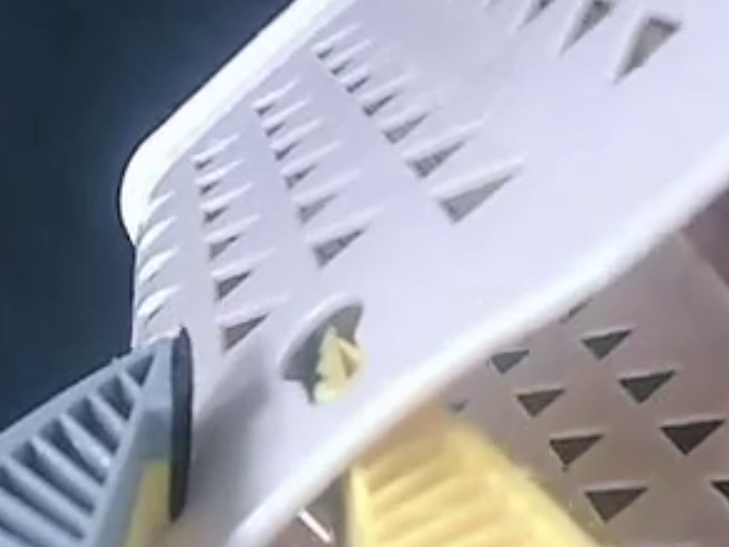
[request] Find the distance between the point at (x=3, y=223) and the camera. Tell me briefly.
[reply] 12in.
[request] Along the viewing direction, how far away is the point at (x=128, y=280)? Tell me briefly.
[reply] 12in or so.
[request] how much further back is the point at (x=98, y=121) compared to the point at (x=430, y=480)
Tell me briefly.
[reply] I'd say 7in.
[request] What's the distance from my viewpoint to the point at (x=23, y=138)? Tell me briefly.
[reply] Its depth is about 12in.
